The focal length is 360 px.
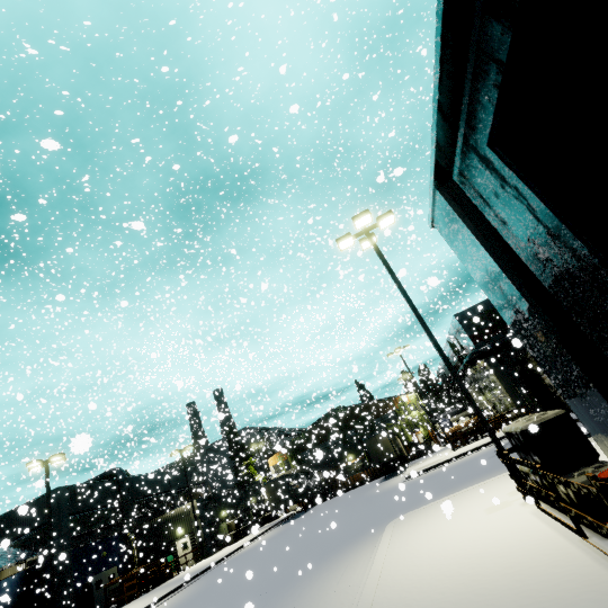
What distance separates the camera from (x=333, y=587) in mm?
10924

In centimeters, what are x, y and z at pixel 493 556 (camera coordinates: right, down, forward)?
(366, 488, 750)

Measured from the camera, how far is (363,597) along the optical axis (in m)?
8.17

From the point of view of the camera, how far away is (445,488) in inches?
748

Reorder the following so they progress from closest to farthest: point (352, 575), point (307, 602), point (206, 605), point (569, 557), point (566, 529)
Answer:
point (569, 557) < point (566, 529) < point (307, 602) < point (352, 575) < point (206, 605)

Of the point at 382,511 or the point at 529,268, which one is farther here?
the point at 382,511

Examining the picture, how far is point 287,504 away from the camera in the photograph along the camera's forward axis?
3884cm

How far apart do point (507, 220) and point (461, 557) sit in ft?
25.3

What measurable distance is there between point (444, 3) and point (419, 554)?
36.3 feet

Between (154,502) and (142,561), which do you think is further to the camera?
(154,502)

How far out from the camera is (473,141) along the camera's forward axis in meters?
3.55

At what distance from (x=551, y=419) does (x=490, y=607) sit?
3704 millimetres

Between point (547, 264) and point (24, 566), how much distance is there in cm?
4394

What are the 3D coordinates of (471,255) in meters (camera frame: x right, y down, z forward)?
(2.05, -0.62, 4.56)

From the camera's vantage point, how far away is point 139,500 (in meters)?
40.1

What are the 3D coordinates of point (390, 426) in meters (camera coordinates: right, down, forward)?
(11.96, 17.05, 52.61)

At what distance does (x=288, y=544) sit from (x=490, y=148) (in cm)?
2568

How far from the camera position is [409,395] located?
175ft

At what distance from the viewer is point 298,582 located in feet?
42.8

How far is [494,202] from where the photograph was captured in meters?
3.79

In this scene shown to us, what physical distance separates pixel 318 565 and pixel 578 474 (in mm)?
11008

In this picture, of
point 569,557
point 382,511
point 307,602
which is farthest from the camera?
point 382,511

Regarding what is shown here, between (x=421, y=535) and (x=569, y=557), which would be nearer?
(x=569, y=557)
